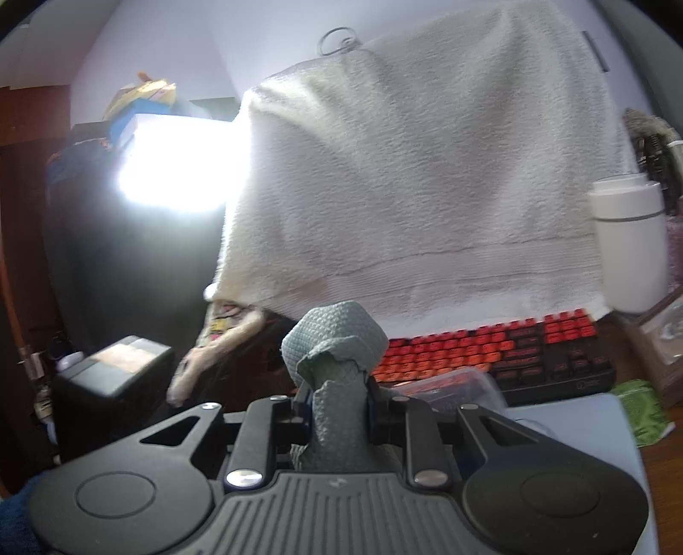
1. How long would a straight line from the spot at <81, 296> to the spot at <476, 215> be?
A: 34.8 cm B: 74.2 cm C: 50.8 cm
C
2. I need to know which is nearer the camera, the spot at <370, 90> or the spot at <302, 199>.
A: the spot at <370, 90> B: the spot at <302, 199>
A
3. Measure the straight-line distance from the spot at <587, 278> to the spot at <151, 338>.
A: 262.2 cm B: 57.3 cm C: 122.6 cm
B
